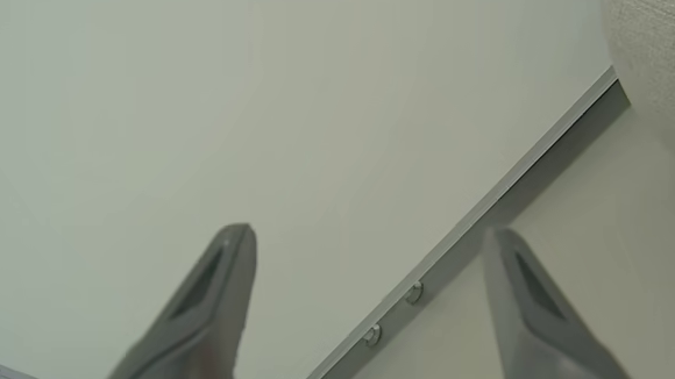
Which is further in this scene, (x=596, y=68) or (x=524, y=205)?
(x=524, y=205)

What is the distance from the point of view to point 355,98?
66.8cm

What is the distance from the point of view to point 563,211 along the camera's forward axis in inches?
28.97

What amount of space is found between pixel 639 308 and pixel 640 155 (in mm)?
199

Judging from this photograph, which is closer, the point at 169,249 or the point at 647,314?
the point at 647,314

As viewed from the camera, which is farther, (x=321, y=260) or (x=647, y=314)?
(x=321, y=260)

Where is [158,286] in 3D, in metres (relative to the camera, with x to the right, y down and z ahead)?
(-0.241, 0.132, 0.772)

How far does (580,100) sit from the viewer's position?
0.70 metres

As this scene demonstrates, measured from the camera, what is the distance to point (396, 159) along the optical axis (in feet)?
2.35

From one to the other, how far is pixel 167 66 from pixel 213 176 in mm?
143

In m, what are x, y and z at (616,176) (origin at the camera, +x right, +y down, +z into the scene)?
(0.343, -0.016, 0.693)

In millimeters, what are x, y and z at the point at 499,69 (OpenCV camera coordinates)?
(191, -141, 667)

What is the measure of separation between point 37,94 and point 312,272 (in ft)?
1.31

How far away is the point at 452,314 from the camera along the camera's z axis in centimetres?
81.6

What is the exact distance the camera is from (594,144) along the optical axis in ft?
2.46

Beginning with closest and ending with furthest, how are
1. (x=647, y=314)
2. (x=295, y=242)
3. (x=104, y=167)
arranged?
(x=647, y=314) < (x=104, y=167) < (x=295, y=242)

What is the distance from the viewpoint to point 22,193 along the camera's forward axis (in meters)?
0.68

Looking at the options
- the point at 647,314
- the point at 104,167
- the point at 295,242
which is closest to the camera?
the point at 647,314

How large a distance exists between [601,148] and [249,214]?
464 mm

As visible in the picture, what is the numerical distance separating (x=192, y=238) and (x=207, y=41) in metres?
0.26

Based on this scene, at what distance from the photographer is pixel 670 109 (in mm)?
329

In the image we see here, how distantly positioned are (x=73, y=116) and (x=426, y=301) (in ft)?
1.83

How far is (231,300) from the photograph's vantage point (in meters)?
0.09
